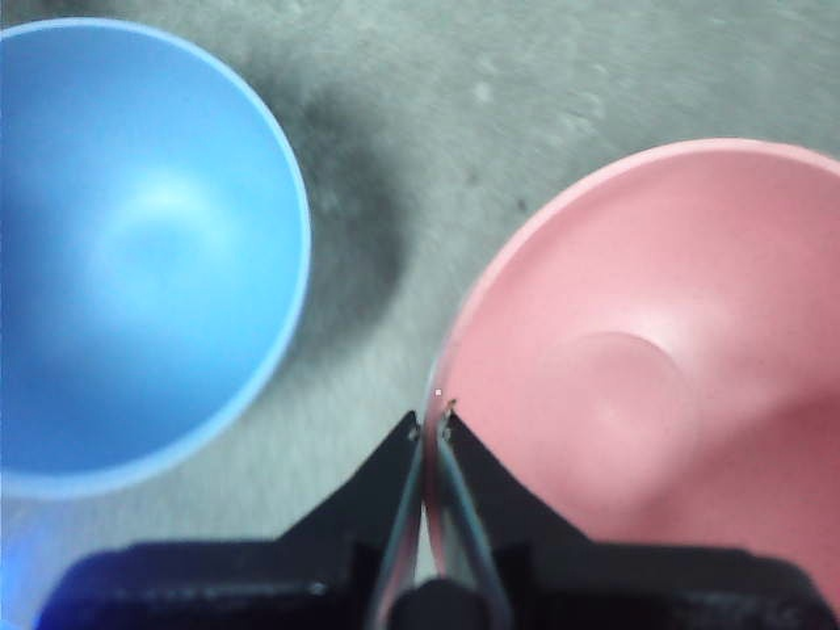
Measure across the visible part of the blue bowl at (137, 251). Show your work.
Physical span ≈ 13.7 cm
Edges: (155, 30), (155, 473)
Span in pixels = 473 − 30 = 443 px
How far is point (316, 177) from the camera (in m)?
0.263
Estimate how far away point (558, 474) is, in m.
0.171
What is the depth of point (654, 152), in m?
0.129
